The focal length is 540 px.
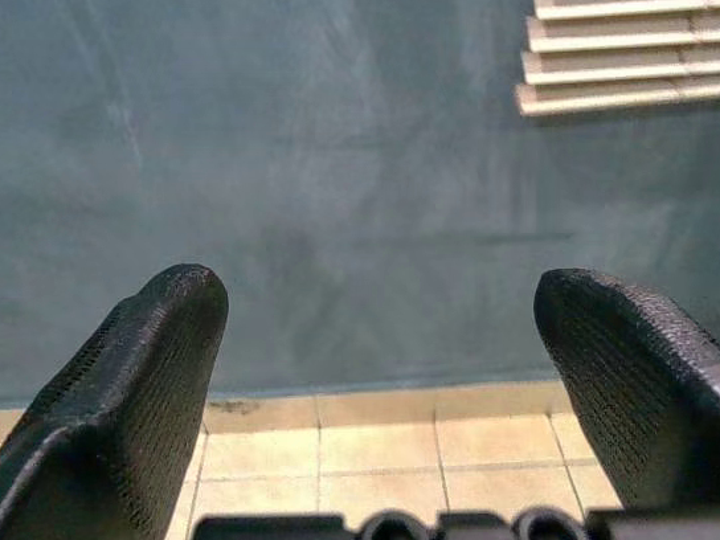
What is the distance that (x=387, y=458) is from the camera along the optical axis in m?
0.83

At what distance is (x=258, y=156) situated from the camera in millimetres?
551

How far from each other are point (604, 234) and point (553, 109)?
0.23 meters

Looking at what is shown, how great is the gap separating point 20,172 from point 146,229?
0.449ft

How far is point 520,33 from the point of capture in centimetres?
47.5

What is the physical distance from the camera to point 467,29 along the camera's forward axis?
0.47 metres

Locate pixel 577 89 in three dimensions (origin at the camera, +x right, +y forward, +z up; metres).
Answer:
(0.187, 0.457, 0.156)

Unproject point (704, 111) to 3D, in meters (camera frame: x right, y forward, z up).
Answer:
(0.343, 0.532, 0.158)

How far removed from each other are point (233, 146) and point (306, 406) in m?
0.45

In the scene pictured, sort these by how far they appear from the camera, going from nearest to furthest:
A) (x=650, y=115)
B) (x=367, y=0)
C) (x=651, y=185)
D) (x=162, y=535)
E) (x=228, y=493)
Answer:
(x=162, y=535) → (x=367, y=0) → (x=650, y=115) → (x=651, y=185) → (x=228, y=493)

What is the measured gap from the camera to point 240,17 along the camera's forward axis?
45.9 centimetres

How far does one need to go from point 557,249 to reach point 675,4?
0.983ft

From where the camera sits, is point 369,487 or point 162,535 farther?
point 369,487

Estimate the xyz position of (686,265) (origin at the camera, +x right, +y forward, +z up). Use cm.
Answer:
(41.3, 68.4, 0.6)

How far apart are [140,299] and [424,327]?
0.68m

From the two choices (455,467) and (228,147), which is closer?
(228,147)

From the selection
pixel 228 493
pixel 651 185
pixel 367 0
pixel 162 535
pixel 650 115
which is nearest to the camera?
pixel 162 535

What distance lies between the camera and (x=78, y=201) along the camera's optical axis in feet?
1.89

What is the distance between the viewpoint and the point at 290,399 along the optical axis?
2.711ft

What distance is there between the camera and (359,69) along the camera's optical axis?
494 millimetres

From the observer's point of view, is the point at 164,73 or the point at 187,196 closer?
the point at 164,73

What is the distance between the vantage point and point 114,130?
524mm

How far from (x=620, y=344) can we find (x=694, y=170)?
611 mm
